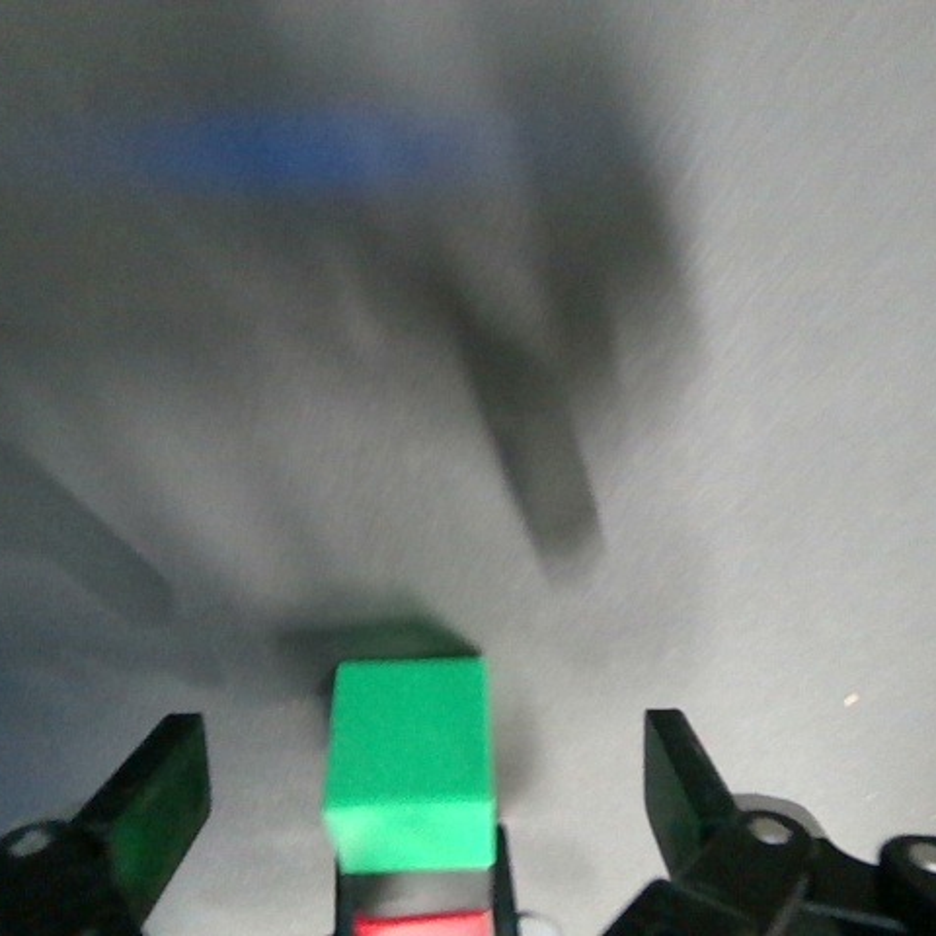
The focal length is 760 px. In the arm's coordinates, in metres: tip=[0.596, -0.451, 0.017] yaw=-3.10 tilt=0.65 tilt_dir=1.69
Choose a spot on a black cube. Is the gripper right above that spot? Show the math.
Black cube: pixel (416, 894)
Going straight down, the gripper lands at: (428, 762)
Gap right in the picture ~ -0.006 m
Gap up in the picture ~ -0.049 m
Picture right, in the arm's axes = (cos(yaw), sin(yaw)) = (cos(-3.10), sin(-3.10)) = (-0.999, -0.042)
Picture up, in the arm's axes = (-sin(yaw), cos(yaw)) = (0.042, -0.999)
Move = gap right * picture right + gap up * picture up = -0.006 * (-0.999, -0.042) + (-0.049) * (0.042, -0.999) = (0.004, 0.049) m
New position = tip + move = (0.596, -0.451) + (0.004, 0.049) = (0.600, -0.402) m
Distance to move = sqrt(0.004**2 + 0.049**2) = 0.049 m
Lined up (within 0.02 m)? 0.049 >= 0.02, so no
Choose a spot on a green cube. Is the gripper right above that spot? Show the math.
Green cube: pixel (408, 761)
Going straight down, the gripper lands at: (428, 762)
Gap right in the picture ~ -0.003 m
Gap up in the picture ~ 0.012 m
Picture right, in the arm's axes = (cos(yaw), sin(yaw)) = (cos(-3.10), sin(-3.10)) = (-0.999, -0.042)
Picture up, in the arm's axes = (-sin(yaw), cos(yaw)) = (0.042, -0.999)
Move = gap right * picture right + gap up * picture up = -0.003 * (-0.999, -0.042) + 0.012 * (0.042, -0.999) = (0.004, -0.012) m
New position = tip + move = (0.596, -0.451) + (0.004, -0.012) = (0.600, -0.463) m
Distance to move = sqrt(0.004**2 + (-0.012)**2) = 0.013 m
Lined up (within 0.02 m)? 0.013 < 0.02, so yes
